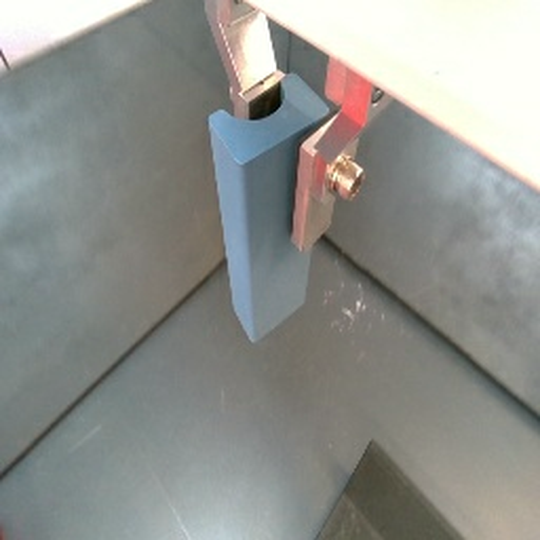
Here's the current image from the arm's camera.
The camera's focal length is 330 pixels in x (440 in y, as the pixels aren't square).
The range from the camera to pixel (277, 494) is 26.4cm.
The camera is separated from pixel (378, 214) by 34.7cm.
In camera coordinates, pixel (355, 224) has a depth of 36.1cm.
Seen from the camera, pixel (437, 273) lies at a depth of 31.5cm.
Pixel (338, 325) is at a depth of 33.3cm.
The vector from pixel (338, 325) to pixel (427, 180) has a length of 13.8cm.
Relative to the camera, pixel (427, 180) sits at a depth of 32.3cm.
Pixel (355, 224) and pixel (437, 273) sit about 9.0cm from each other.
